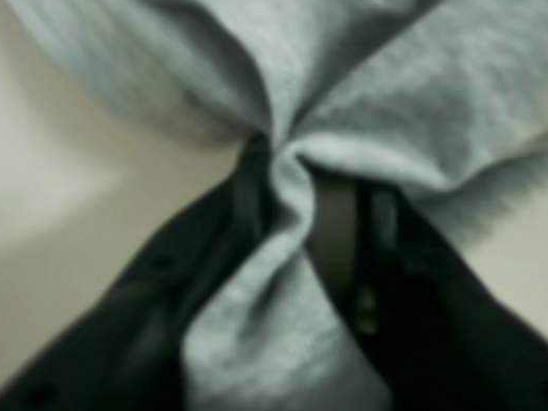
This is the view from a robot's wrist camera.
How far into the scene is the point at (65, 152), counting from the camera? No need to be exact. Close to 197 mm.
does the point at (214, 314) sit closer to the lens than the point at (533, 82) does yep
Which would the camera see as farther away: the point at (516, 238) or the point at (277, 404)? Farther: the point at (516, 238)
For this image, determine the depth of the point at (362, 16). No need to be exact. I'd estimate 125 mm.
What's the length of the vector from the point at (277, 404) to the point at (362, 16)? No need to be exact. ~86 mm
What's the as-the-crow-flies distance from the point at (516, 238) to the point at (450, 19)? No need to be exact. I'd say 59 mm.
